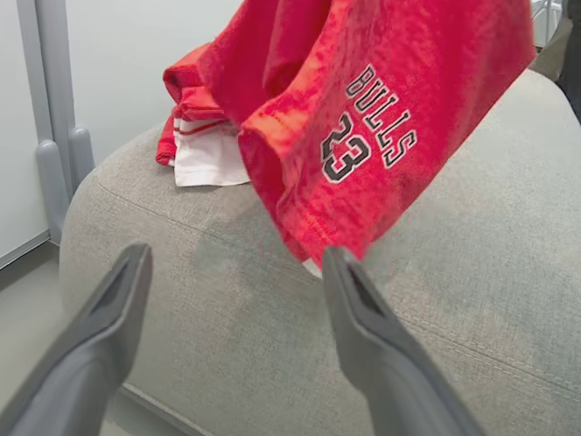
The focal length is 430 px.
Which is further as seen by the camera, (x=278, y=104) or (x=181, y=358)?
(x=181, y=358)

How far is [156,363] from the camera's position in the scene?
1.299ft

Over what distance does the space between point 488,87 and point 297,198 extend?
130 mm

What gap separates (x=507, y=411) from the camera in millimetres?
301

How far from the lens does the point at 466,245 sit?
1.193 feet

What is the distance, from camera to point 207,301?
34.6 centimetres

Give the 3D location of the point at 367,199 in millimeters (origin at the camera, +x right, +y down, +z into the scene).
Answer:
(47, -12, 277)

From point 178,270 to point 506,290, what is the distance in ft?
0.833

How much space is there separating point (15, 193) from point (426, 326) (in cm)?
59.6

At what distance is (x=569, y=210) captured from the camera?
1.458 feet

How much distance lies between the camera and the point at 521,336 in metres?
0.315

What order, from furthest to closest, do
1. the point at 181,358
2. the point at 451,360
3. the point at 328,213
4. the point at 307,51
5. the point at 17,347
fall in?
1. the point at 17,347
2. the point at 181,358
3. the point at 451,360
4. the point at 328,213
5. the point at 307,51

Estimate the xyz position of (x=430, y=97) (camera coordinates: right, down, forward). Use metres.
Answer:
(0.084, -0.073, 0.275)

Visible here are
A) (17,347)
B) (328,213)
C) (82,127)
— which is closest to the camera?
(328,213)

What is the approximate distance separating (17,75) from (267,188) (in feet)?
1.661

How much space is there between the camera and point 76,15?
0.599 m

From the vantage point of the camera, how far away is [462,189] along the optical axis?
1.402 feet

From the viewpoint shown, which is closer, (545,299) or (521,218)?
(545,299)

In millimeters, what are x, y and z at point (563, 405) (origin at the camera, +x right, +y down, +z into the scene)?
(181, 125, 299)

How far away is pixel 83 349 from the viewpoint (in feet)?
0.226

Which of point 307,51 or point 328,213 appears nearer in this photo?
point 307,51

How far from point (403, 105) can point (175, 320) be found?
24.7 cm

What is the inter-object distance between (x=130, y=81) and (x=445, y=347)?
0.696 metres
